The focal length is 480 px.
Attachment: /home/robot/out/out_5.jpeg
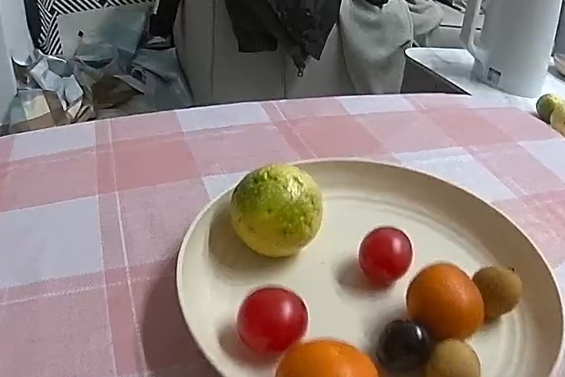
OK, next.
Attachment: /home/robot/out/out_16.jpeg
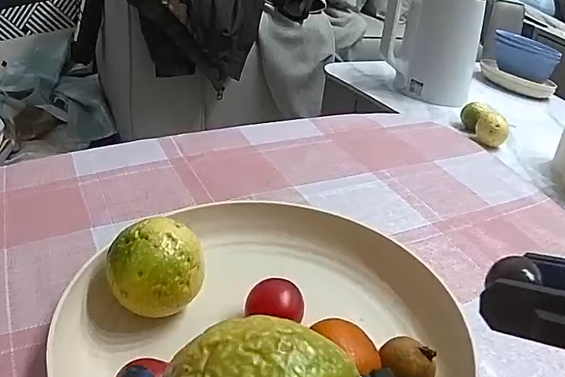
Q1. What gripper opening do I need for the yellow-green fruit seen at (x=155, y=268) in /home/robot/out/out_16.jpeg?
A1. From the image, the width of the yellow-green fruit seen at (x=155, y=268) in /home/robot/out/out_16.jpeg is estimated at 4.9 centimeters.

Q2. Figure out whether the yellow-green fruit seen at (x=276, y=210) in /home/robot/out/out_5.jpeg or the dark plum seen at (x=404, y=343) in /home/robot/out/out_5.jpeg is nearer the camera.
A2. Measured from the camera, the closer of the dark plum seen at (x=404, y=343) in /home/robot/out/out_5.jpeg and the yellow-green fruit seen at (x=276, y=210) in /home/robot/out/out_5.jpeg is the dark plum.

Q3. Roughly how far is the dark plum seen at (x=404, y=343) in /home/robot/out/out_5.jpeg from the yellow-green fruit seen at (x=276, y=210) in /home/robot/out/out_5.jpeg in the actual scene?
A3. In the real scene, the dark plum seen at (x=404, y=343) in /home/robot/out/out_5.jpeg and the yellow-green fruit seen at (x=276, y=210) in /home/robot/out/out_5.jpeg are separated by 8.9 centimeters, point to point.

